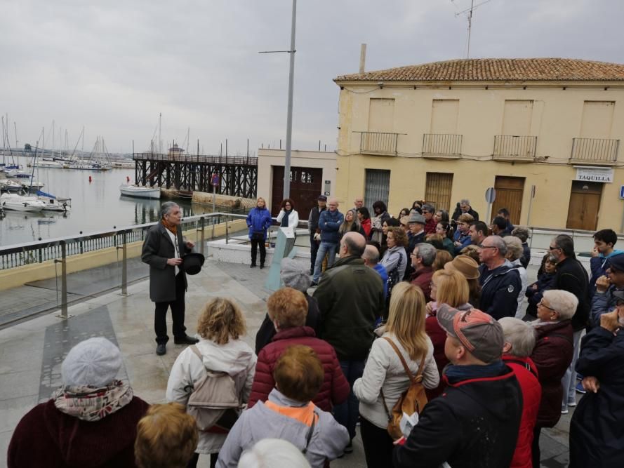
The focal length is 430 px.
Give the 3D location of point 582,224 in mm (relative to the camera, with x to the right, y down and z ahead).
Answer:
(11981, -437, 18763)

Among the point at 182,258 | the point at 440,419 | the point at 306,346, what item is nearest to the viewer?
the point at 440,419

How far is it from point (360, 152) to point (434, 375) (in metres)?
18.9

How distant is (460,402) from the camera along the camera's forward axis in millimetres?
1639

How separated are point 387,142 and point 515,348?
61.7 feet

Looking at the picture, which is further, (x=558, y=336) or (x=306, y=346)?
(x=558, y=336)

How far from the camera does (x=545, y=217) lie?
62.7 ft

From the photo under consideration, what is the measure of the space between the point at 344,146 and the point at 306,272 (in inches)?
729

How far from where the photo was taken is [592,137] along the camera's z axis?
18.2m

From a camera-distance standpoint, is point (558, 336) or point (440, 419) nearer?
point (440, 419)

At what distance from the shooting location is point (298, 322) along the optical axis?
7.93ft

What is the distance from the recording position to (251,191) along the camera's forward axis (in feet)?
176

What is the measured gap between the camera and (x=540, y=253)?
10.9 metres

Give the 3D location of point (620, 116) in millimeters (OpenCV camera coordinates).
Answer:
(12916, -4945, 17768)

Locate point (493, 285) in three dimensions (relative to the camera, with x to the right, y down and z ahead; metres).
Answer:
(1.60, 0.46, 3.76)

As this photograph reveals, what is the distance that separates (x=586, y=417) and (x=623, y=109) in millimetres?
20173

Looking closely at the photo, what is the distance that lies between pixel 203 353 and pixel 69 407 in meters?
0.78

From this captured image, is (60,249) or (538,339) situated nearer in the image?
(538,339)

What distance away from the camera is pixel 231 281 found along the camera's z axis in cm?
799

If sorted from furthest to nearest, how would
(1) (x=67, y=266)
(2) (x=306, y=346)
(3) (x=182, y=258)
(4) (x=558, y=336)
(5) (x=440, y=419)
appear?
(1) (x=67, y=266) > (3) (x=182, y=258) > (4) (x=558, y=336) > (2) (x=306, y=346) > (5) (x=440, y=419)

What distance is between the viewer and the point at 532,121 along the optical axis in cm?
1862

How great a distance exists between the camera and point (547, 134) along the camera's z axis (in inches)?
733

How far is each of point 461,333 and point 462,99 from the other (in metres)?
19.6
